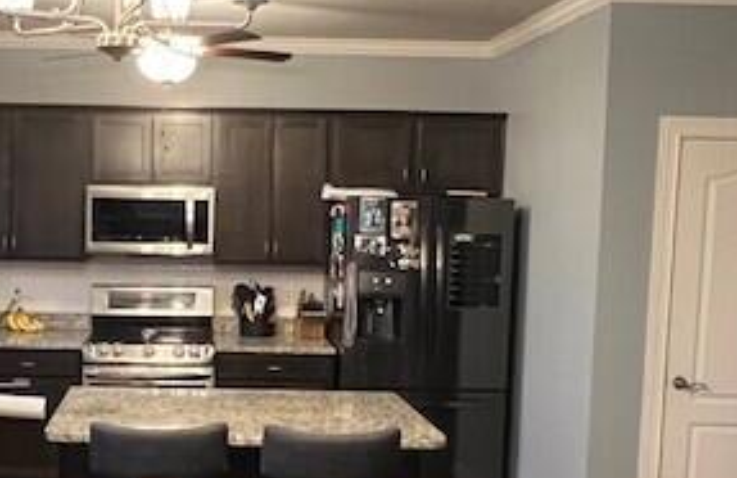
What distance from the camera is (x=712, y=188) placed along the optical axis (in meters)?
5.48

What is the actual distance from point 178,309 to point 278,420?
114 inches

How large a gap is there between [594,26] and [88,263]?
332cm

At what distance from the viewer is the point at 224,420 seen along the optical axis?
4154mm

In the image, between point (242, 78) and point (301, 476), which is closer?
point (301, 476)

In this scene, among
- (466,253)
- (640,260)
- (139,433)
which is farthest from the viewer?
(466,253)

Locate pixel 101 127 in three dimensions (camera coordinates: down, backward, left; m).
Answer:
(-0.66, -6.91, 1.57)

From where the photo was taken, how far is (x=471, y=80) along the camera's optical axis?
7.42m

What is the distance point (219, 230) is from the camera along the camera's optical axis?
7.01 meters

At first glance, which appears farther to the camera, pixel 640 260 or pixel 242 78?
pixel 242 78

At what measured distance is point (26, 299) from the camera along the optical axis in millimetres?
7136

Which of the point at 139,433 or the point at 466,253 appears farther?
the point at 466,253

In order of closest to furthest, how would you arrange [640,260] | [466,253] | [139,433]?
[139,433] → [640,260] → [466,253]

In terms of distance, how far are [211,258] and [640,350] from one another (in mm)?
2678

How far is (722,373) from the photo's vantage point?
5521 millimetres

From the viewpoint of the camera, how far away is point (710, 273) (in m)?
5.49

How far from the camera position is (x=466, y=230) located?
6553 mm

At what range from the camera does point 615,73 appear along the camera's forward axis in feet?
17.8

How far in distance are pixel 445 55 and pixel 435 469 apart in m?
2.51

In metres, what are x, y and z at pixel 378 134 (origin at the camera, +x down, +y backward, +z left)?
(-0.61, -7.12, -0.05)

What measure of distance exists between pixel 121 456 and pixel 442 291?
3.14 meters

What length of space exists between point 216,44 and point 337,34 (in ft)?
12.4

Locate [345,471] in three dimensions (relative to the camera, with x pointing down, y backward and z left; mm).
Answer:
(739, -3729, 71)
